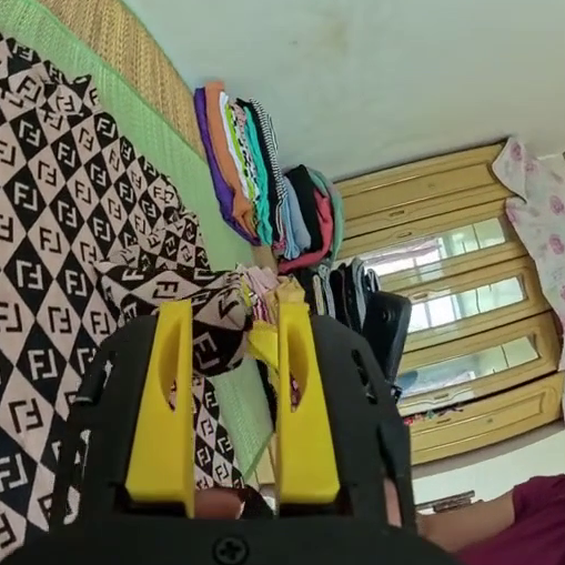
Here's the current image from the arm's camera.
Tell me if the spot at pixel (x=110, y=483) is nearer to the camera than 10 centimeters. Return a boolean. true
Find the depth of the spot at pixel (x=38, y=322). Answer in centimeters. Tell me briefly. 20.9 centimeters from the camera.
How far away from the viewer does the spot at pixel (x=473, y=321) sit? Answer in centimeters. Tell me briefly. Its depth is about 185.4 centimeters.
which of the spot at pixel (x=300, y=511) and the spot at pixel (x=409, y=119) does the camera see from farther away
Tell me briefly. The spot at pixel (x=409, y=119), it's more distant.
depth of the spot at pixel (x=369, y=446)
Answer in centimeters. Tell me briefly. 7.1 centimeters.
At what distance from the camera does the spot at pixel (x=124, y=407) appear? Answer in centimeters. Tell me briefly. It's 7.0 centimeters away.
